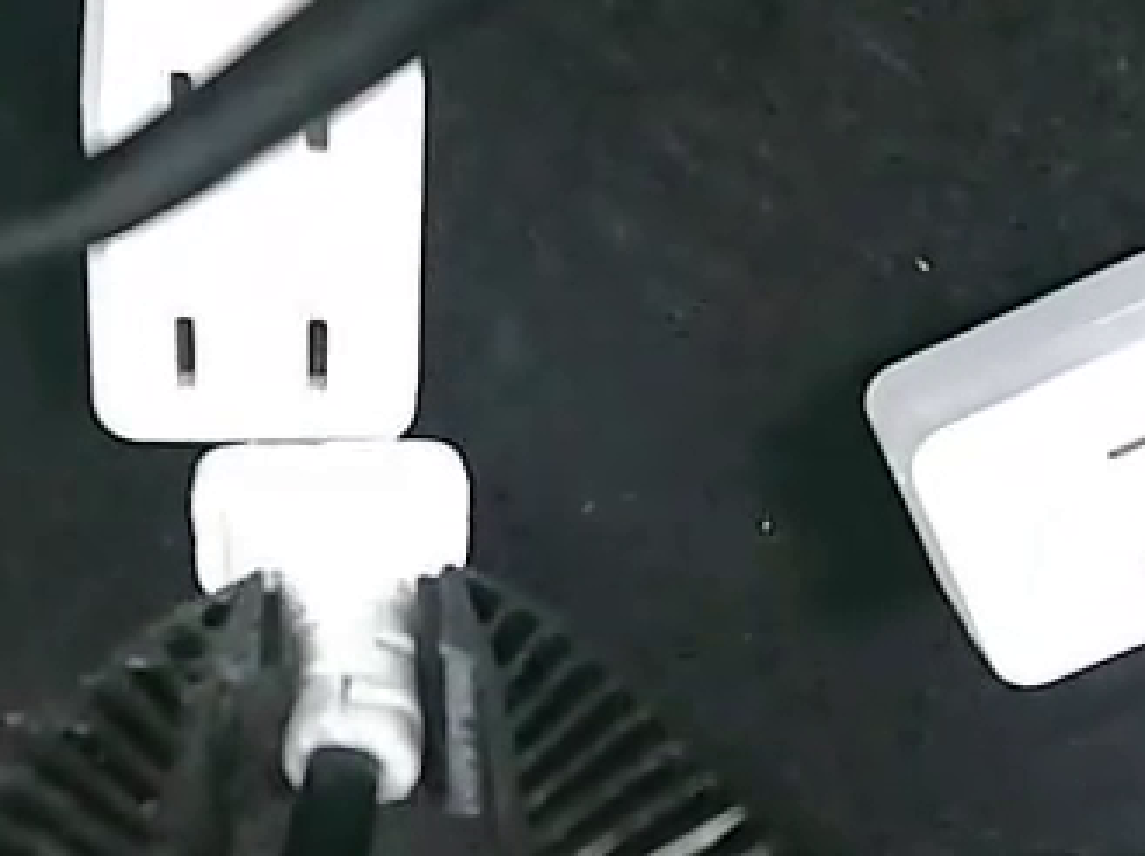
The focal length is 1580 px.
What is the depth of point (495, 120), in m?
0.150
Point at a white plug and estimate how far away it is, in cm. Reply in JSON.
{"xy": [332, 523], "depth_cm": 13.3}
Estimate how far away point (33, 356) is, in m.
0.164
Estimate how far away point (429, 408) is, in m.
0.165
